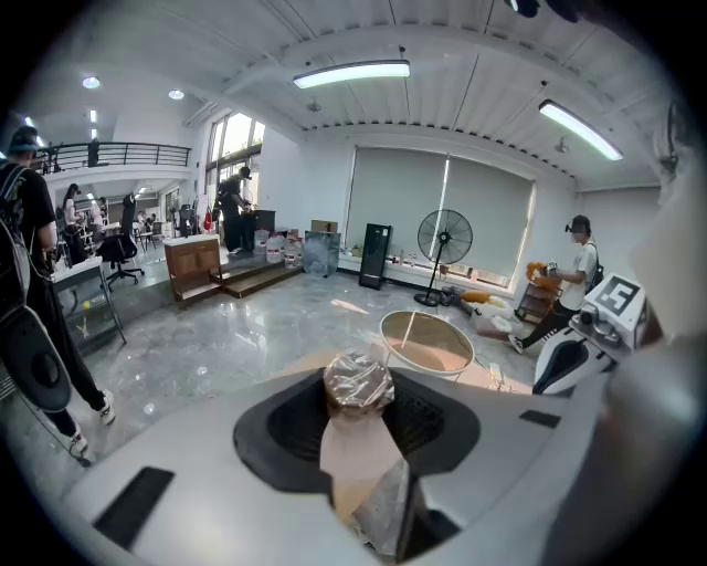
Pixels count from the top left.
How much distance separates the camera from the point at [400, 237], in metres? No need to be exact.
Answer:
3.13
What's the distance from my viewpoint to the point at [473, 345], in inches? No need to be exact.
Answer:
63
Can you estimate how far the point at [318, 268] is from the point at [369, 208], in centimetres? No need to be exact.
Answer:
155
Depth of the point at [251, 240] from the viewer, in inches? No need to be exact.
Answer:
123
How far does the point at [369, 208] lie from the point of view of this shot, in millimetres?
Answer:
3153
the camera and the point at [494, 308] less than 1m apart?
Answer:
No.
